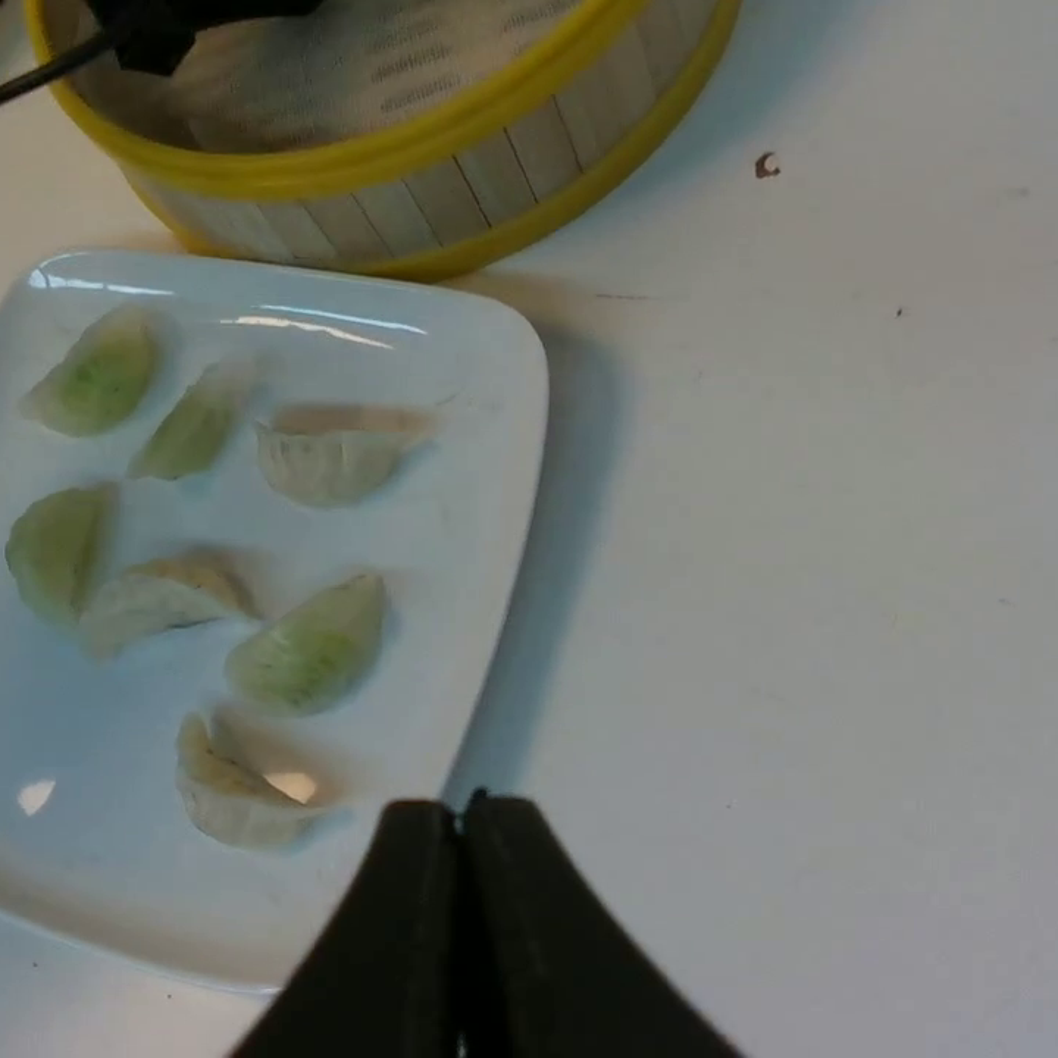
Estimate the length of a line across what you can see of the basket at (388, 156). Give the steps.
True span ≈ 19.6 cm
Edges: (93, 140), (661, 140)
Span in the image = 661 − 93 = 568 px
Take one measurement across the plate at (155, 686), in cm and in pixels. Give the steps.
True span ≈ 24.0 cm
Edges: (44, 927), (347, 276)
Span in the image = √((347 − 44)² + (927 − 276)²) = 718 px
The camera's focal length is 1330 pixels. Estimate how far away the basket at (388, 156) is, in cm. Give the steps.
Depth = focal length × true span ÷ span in the image = 1330 × 19.6 ÷ 568 = 45.9 cm
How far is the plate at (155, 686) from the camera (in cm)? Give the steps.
Depth = focal length × true span ÷ span in the image = 1330 × 24.0 ÷ 718 = 44.5 cm
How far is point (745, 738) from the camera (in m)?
0.377
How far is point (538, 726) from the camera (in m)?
0.400
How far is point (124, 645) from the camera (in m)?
0.456
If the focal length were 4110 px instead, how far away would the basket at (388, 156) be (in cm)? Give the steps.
Depth = focal length × true span ÷ span in the image = 4110 × 19.6 ÷ 568 = 141.8 cm
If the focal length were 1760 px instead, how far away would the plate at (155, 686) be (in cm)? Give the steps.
Depth = focal length × true span ÷ span in the image = 1760 × 24.0 ÷ 718 = 58.8 cm
